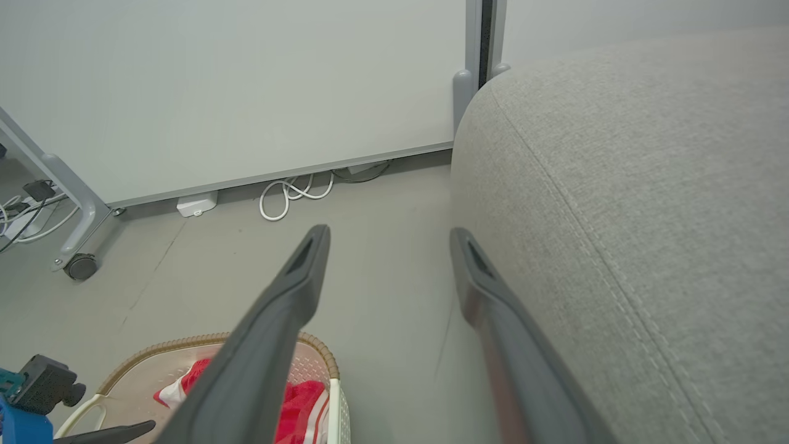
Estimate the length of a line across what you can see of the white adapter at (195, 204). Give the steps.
Real span ≈ 10.0 cm
Edges: (177, 208), (216, 201)
Span in pixels = √((216 - 177)² + (208 - 201)²) = 40 px
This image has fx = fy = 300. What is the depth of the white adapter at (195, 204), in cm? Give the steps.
Depth = focal length · real span / span in pixels = 300 · 10.0 / 40 = 75.0 cm
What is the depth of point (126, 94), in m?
0.586
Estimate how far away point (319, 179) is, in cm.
83.3
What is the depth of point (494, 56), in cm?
60.4
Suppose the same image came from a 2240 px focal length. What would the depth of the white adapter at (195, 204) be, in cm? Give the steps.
Depth = focal length · real span / span in pixels = 2240 · 10.0 / 40 = 560.0 cm
